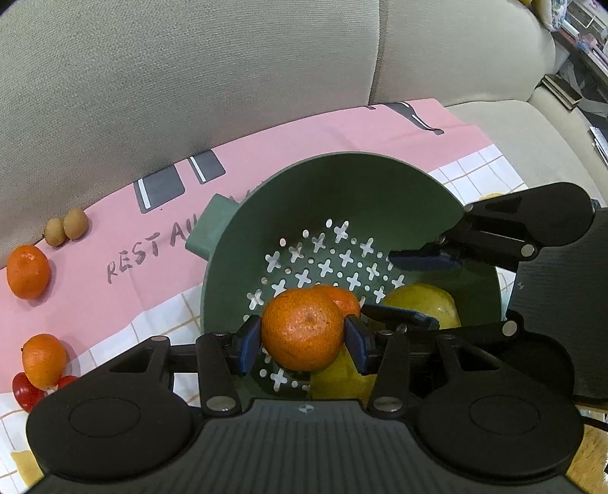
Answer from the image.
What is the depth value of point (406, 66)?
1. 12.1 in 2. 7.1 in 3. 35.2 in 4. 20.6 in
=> 1
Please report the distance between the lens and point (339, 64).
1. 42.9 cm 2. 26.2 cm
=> 2
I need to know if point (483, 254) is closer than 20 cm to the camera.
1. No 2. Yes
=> 2
